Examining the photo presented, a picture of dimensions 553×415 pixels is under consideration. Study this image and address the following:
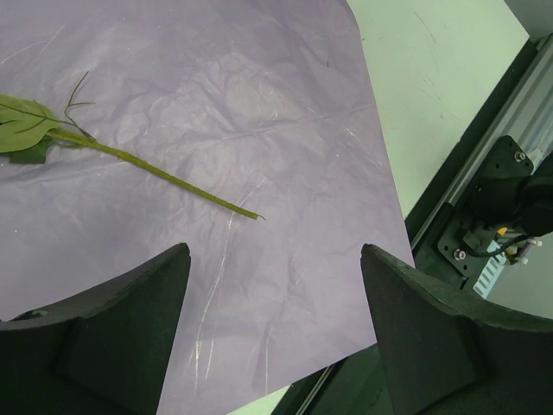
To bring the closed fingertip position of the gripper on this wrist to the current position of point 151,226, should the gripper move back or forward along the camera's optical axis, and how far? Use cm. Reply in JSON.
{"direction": "forward", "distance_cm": 16.6}

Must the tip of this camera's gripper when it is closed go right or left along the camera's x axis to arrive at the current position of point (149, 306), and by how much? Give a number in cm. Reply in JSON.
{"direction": "left", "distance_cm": 3.8}

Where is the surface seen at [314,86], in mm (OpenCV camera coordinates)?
(39, -138, 370)

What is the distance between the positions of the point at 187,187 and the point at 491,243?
0.393 metres

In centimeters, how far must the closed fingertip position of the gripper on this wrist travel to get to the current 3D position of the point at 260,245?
20.3

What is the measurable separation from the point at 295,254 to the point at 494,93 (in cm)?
36.9

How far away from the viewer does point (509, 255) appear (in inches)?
18.40

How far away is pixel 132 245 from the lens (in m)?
0.310

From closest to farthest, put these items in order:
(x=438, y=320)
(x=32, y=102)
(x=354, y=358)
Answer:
(x=438, y=320), (x=32, y=102), (x=354, y=358)

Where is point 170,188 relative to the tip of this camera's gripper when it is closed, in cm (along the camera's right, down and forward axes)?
(-10.1, -4.0, 17.2)

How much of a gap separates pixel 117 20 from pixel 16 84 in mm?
103

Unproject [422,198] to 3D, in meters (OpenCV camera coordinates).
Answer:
(0.180, -0.018, 0.424)

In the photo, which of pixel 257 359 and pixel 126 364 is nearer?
pixel 126 364

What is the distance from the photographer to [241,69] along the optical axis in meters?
0.345

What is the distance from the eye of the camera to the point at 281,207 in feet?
1.176

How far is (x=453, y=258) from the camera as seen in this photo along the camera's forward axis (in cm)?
42.6

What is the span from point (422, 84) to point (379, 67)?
66mm

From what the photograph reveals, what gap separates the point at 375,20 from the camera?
401 millimetres

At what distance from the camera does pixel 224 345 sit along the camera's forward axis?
0.337m

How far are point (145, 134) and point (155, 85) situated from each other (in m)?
0.048

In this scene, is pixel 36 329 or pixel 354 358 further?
pixel 354 358

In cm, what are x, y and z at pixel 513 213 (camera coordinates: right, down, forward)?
(26.6, 0.1, 38.0)

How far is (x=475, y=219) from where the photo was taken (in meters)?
0.434

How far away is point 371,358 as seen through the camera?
1.290 feet

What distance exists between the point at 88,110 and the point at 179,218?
125 mm

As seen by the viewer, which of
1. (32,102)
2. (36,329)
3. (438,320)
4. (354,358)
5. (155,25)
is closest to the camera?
(36,329)
